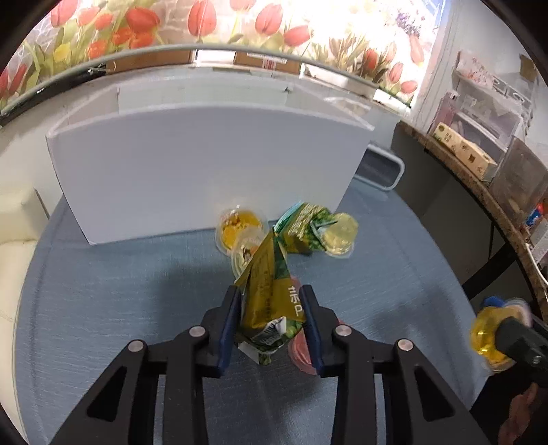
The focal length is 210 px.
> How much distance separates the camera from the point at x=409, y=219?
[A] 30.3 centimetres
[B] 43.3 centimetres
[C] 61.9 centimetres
A
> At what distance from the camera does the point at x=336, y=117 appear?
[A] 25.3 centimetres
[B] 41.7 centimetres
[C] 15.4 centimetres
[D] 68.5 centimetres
C
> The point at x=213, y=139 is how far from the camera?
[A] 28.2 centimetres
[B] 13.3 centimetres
B
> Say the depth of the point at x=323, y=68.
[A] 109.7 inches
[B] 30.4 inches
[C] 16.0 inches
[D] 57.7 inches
C
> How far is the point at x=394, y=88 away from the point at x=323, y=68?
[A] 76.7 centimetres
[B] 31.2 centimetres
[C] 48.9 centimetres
B
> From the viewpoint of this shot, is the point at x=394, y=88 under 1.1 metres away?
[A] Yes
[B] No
A
